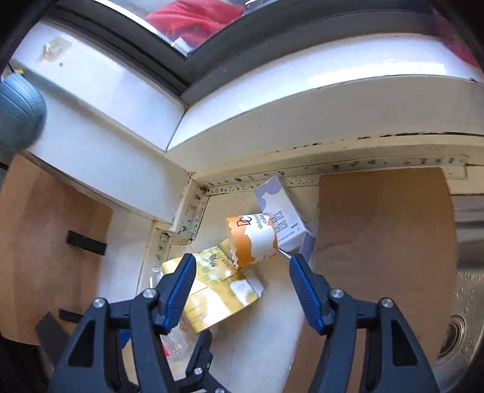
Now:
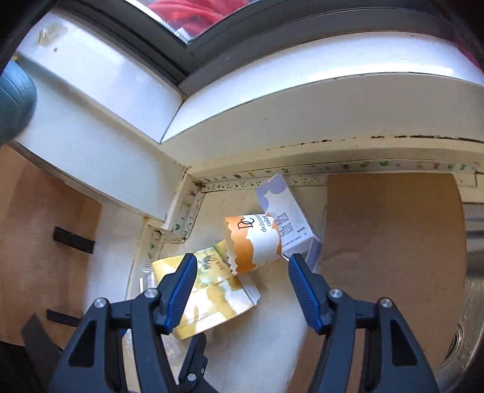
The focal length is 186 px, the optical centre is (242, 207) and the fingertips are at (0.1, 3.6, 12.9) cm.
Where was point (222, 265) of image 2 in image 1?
[227, 262]
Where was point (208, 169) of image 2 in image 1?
[211, 174]
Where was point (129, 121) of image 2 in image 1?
[135, 131]
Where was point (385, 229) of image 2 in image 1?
[375, 223]
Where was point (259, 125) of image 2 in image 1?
[257, 132]
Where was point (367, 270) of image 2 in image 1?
[358, 261]
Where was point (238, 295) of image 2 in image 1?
[244, 288]
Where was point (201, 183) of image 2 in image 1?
[206, 187]
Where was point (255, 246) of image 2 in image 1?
[253, 242]
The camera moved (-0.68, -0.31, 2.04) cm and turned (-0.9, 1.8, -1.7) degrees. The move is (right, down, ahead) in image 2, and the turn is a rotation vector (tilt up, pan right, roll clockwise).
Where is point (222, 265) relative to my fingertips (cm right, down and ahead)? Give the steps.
Match in image 1: (227, 262)
Lens distortion: small
Corrected for the turn = (227, 262) rotated by (0.9, -1.8, 1.7) degrees = (220, 258)
Disparity in y = 258 − 265 = -7 px, too small to triangulate
Estimated depth ≈ 19.2 cm
Right of the camera ≈ -2.2 cm
Down from the camera ≈ 6.2 cm
From the fingertips = (right, down, depth) − fingertips = (-2.2, 6.2, 19.2) − (0.1, 3.6, 12.9) = (-2.3, 2.6, 6.3) cm
Would closing now pinch that exact spot? no
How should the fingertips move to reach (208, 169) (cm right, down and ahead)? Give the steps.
Match in image 1: (211, 174)
Lens distortion: small
Corrected for the turn = (211, 174) rotated by (0.9, -1.8, 1.7) degrees = (206, 170)
Disparity in x = 206 − 208 = -2 px, too small to triangulate
Estimated depth ≈ 28.2 cm
Right of the camera ≈ -5.3 cm
Down from the camera ≈ -5.9 cm
From the fingertips = (right, down, depth) − fingertips = (-5.3, -5.9, 28.2) − (0.1, 3.6, 12.9) = (-5.4, -9.5, 15.3) cm
Would closing now pinch that exact spot? no
